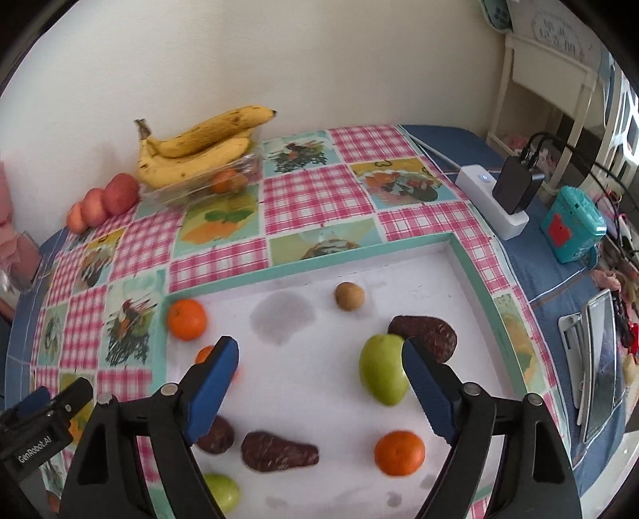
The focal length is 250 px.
Q: Which one's further back, the spot at column 385, row 279 or the spot at column 342, row 104? Tell me briefly.
A: The spot at column 342, row 104 is the farther one.
Q: Pick the nearer of the spot at column 418, row 269 and the spot at column 433, row 345. Tell me briefly.
A: Going with the spot at column 433, row 345.
Q: Compare the depth of the spot at column 410, row 466 and the spot at column 313, row 308; which is closer to the camera? Tell me briefly.
A: The spot at column 410, row 466 is nearer the lens.
Q: Report the point-to-point distance between the spot at column 464, row 255 and the spot at column 313, row 308. Tell me briefly.
A: Roughly 5.8 inches.
Q: Estimate the camera's range to the spot at column 464, row 255. Tell me briefly.
A: It's roughly 7.7 inches from the lens.
